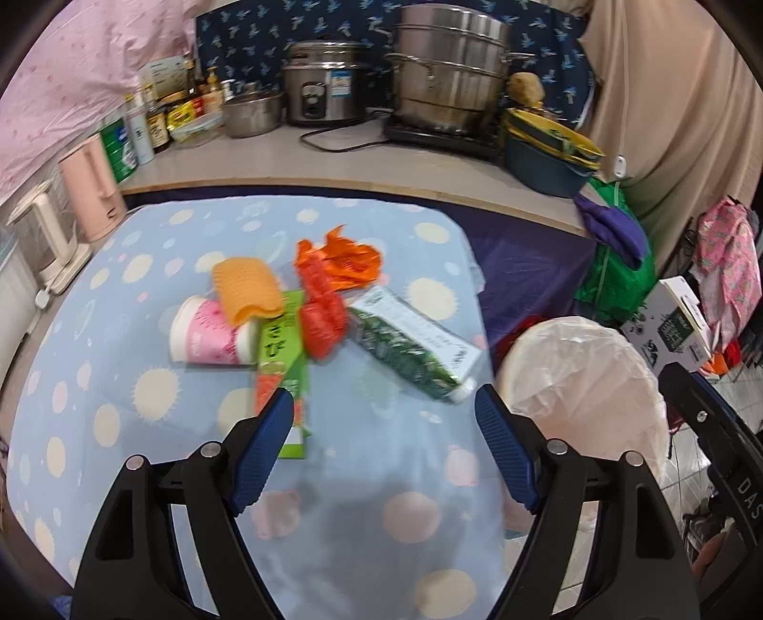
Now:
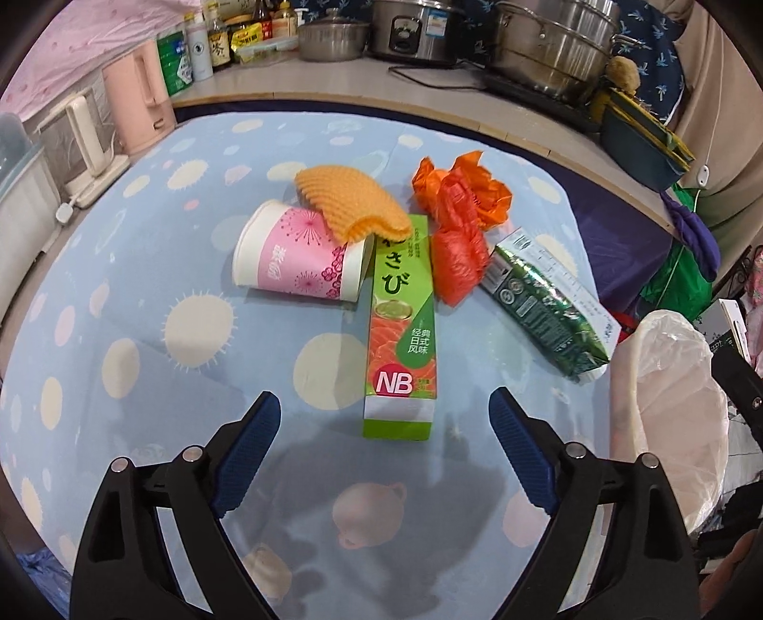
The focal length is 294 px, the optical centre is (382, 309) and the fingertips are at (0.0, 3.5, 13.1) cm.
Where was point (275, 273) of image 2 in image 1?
[196, 352]
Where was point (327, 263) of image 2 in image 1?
[227, 341]
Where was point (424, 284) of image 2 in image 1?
[295, 346]
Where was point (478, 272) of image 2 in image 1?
[338, 329]
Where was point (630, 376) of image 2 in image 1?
[502, 390]
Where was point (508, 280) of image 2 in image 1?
[363, 332]
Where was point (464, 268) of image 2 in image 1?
[319, 331]
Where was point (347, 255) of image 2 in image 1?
[238, 334]
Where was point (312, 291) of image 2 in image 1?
[221, 361]
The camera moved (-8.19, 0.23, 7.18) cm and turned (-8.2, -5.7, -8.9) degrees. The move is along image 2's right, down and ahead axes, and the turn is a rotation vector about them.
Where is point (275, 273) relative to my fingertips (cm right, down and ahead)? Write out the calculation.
Same point in image 1: (196, 352)
Lens distortion: too large to triangulate
Depth ~ 17.7 cm
Right of the camera ~ -6.8 cm
Down from the camera ~ -2.3 cm
Offset = (right, down, depth) - fingertips = (-6.8, -2.3, 17.7) - (0.0, 3.5, 13.1) = (-6.8, -5.8, 4.6) cm
Between the fingers? no
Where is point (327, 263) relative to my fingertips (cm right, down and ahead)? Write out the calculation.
Same point in image 1: (227, 341)
Lens distortion: too large to triangulate
Depth ~ 17.8 cm
Right of the camera = (x - centre x) * depth / focal length = (327 - 382) * 17.8 / 294 = -3.3 cm
Down from the camera = (y - centre y) * depth / focal length = (263 - 309) * 17.8 / 294 = -2.8 cm
Offset = (right, down, depth) - fingertips = (-3.3, -2.8, 17.8) - (0.0, 3.5, 13.1) = (-3.3, -6.3, 4.7) cm
Between the fingers? no
